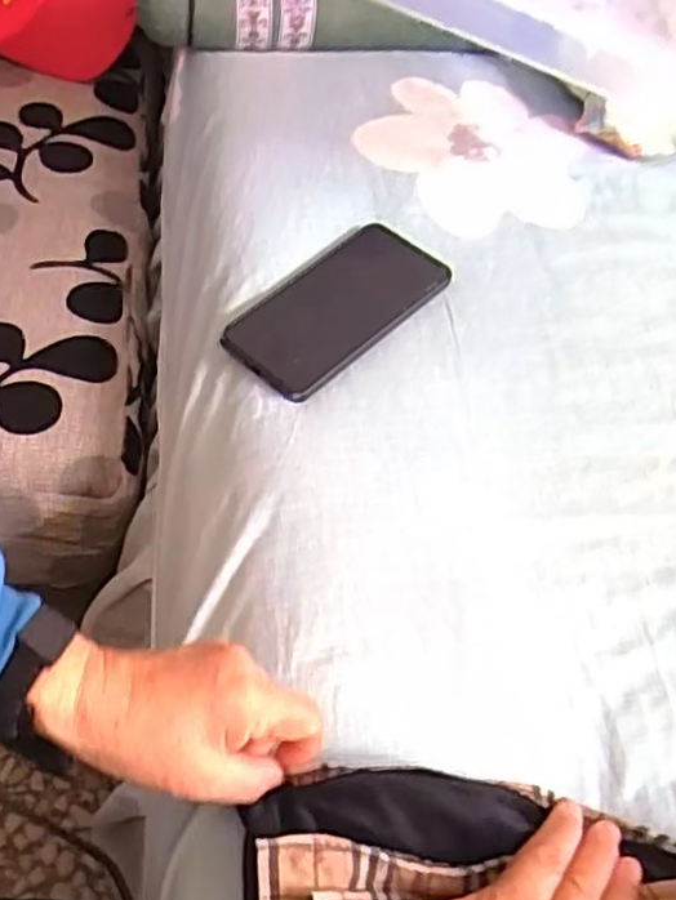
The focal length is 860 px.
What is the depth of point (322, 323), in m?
0.598
